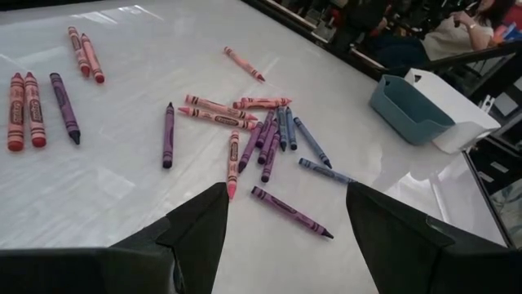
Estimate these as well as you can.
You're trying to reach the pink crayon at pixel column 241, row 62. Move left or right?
Left.

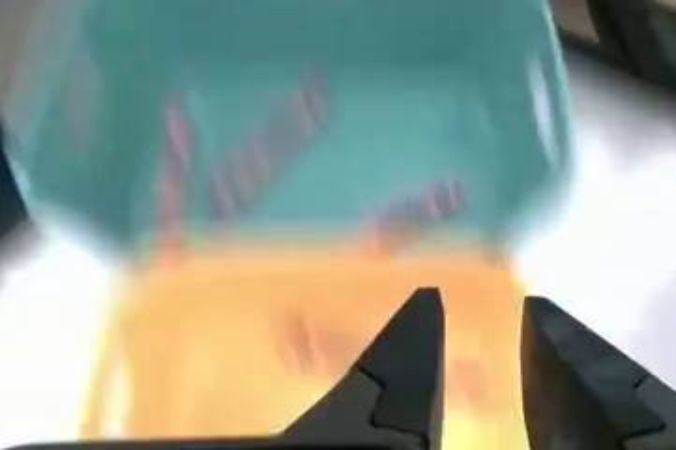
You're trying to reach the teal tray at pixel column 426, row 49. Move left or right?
Left.

